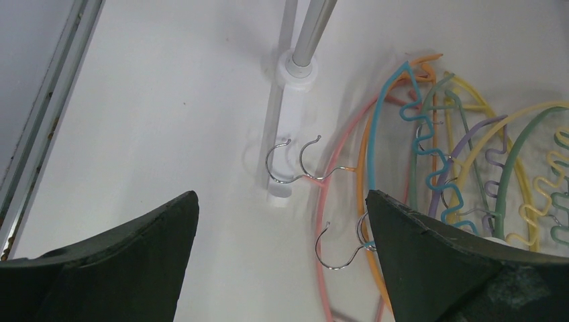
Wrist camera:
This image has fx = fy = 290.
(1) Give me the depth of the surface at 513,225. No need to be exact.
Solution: The surface at 513,225 lies at roughly 40 centimetres from the camera.
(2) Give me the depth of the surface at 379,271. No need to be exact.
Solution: The surface at 379,271 lies at roughly 36 centimetres from the camera.
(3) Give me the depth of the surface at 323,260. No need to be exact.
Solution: The surface at 323,260 lies at roughly 36 centimetres from the camera.
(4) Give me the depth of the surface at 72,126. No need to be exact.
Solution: The surface at 72,126 lies at roughly 36 centimetres from the camera.
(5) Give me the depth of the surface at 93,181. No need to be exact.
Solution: The surface at 93,181 lies at roughly 35 centimetres from the camera.
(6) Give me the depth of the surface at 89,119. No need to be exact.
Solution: The surface at 89,119 lies at roughly 37 centimetres from the camera.
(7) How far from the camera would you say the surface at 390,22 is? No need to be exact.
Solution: From the lens, the surface at 390,22 is about 46 centimetres away.
